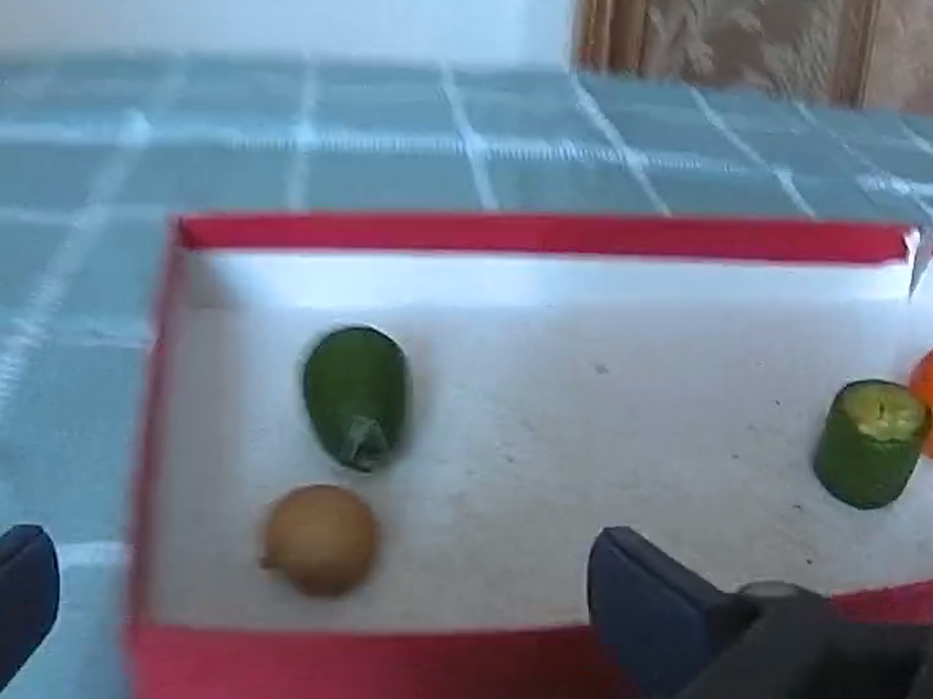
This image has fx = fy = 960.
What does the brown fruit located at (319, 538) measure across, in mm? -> 26 mm
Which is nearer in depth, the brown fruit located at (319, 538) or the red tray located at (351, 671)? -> the red tray
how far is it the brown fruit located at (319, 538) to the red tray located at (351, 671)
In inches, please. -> 1.5 in
